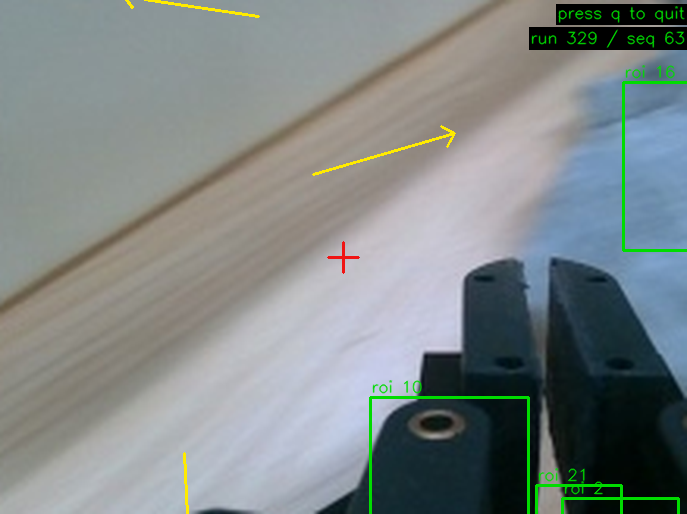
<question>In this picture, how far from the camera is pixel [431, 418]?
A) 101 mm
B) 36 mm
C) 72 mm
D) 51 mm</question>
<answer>C</answer>
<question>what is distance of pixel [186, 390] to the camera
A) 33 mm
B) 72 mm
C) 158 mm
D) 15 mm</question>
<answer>C</answer>
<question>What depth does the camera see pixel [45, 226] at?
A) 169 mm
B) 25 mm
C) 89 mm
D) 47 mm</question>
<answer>A</answer>
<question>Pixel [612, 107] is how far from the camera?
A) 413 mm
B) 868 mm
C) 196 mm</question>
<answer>C</answer>
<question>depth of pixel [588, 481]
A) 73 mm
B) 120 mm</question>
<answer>A</answer>
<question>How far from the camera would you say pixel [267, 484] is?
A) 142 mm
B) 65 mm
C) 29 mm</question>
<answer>A</answer>
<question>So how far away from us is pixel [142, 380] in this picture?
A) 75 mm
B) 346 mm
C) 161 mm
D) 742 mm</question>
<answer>C</answer>
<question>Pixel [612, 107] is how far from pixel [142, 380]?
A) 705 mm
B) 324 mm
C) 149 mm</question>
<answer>C</answer>
